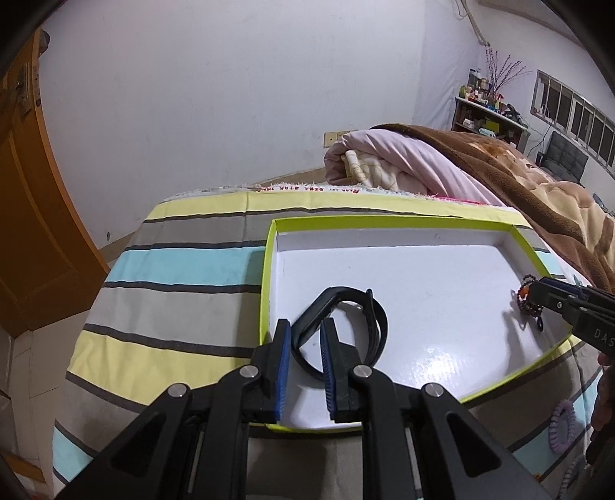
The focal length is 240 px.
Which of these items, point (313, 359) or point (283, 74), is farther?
point (283, 74)

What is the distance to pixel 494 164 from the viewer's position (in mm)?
452

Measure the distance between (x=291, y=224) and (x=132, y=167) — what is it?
1.002 metres

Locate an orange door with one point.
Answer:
(30, 192)

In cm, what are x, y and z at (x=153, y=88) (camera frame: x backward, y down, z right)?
(-58.9, -69.3, -59.2)

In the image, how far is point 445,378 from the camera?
0.123 meters

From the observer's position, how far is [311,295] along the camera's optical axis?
173 millimetres

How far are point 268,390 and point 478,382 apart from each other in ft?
0.489

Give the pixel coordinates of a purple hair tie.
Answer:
[563,427]

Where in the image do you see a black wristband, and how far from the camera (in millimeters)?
(378, 327), 147 millimeters

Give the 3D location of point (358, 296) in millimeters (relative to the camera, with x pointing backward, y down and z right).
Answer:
(-157, 22, 37)

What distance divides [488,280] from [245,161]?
3.645 feet

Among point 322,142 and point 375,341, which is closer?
point 375,341

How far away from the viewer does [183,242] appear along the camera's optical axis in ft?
0.706

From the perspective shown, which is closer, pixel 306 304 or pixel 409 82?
pixel 306 304

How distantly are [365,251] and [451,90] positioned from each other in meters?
2.250

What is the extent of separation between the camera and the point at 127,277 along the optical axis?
181mm

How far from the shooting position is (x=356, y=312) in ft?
0.528

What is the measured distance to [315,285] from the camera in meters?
0.180

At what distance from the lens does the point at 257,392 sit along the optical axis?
6.9 centimetres
